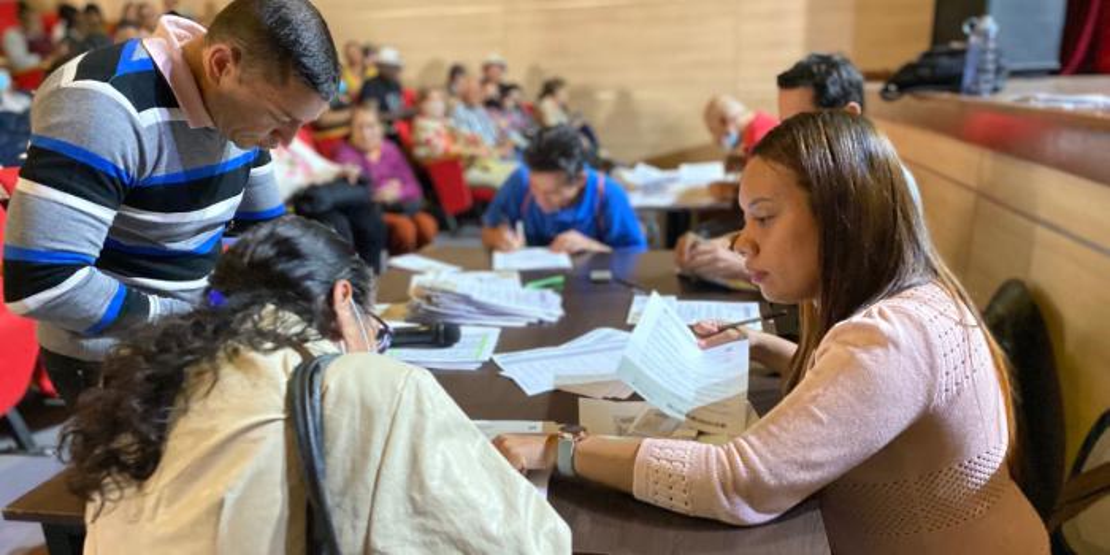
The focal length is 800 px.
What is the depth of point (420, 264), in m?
2.312
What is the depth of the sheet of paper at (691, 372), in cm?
127.1
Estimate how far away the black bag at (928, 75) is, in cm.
333.4
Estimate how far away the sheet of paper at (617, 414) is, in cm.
125.6
